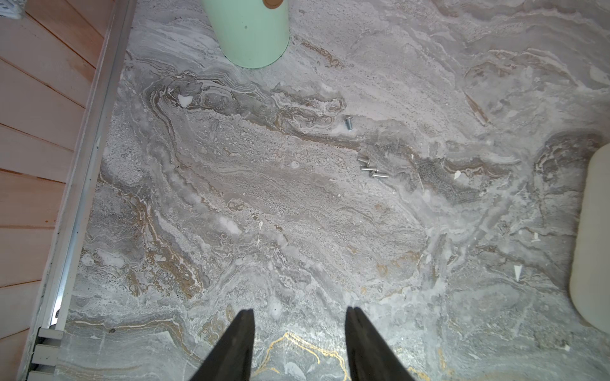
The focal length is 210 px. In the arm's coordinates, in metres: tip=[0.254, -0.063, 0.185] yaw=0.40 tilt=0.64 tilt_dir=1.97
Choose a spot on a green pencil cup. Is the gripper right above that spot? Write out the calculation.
Green pencil cup: at (251, 28)
Where the gripper would land: (300, 263)
Offset right in the image ≈ -0.057 m
Offset up in the image ≈ 0.254 m
Image right, in the arm's axes = (cos(yaw), sin(yaw)) = (cos(0.40), sin(0.40)) = (0.921, 0.389)
Image up, in the arm's axes = (-sin(yaw), cos(yaw)) = (-0.389, 0.921)
Move = offset right × image right + offset up × image up = -0.057 × (0.921, 0.389) + 0.254 × (-0.389, 0.921) = (-0.151, 0.212) m
New position = tip + move = (0.254, -0.063) + (-0.151, 0.212) = (0.103, 0.149) m
Distance to move = √((-0.151)² + 0.212²) = 0.260 m
Lined up (within 0.02 m)? 0.260 ≥ 0.02, so no
